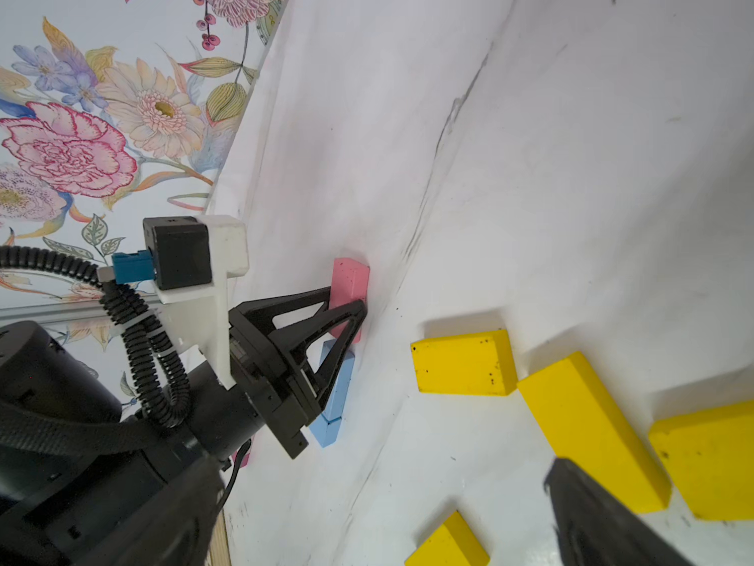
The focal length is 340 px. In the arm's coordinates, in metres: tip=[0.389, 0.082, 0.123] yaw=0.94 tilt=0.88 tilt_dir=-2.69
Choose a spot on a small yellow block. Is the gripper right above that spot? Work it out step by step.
Small yellow block: pixel (447, 562)
Where the gripper would land: (533, 390)
Error right in the image ≈ -0.048 m
Error up in the image ≈ -0.118 m
Image right, in the arm's axes = (cos(yaw), sin(yaw)) = (cos(0.94), sin(0.94)) = (0.590, 0.808)
Image up, in the arm's axes = (-sin(yaw), cos(yaw)) = (-0.808, 0.590)
Move = error right * image right + error up * image up = -0.048 * (0.590, 0.808) + (-0.118) * (-0.808, 0.590) = (0.067, -0.108) m
Target = tip + move = (0.389, 0.082) + (0.067, -0.108) = (0.456, -0.026) m
Distance to move = sqrt(0.067^2 + (-0.108)^2) = 0.127 m
Lined up (within 0.02 m)? 0.127 >= 0.02, so no
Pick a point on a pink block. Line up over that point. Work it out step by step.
Pink block: pixel (349, 275)
Where the gripper would land: (533, 390)
Error right in the image ≈ -0.143 m
Error up in the image ≈ 0.045 m
Image right, in the arm's axes = (cos(yaw), sin(yaw)) = (cos(0.94), sin(0.94)) = (0.590, 0.808)
Image up, in the arm's axes = (-sin(yaw), cos(yaw)) = (-0.808, 0.590)
Move = error right * image right + error up * image up = -0.143 * (0.590, 0.808) + 0.045 * (-0.808, 0.590) = (-0.121, -0.089) m
Target = tip + move = (0.389, 0.082) + (-0.121, -0.089) = (0.268, -0.007) m
Distance to move = sqrt((-0.121)^2 + (-0.089)^2) = 0.150 m
Lined up before the move (within 0.02 m)? 0.150 >= 0.02, so no
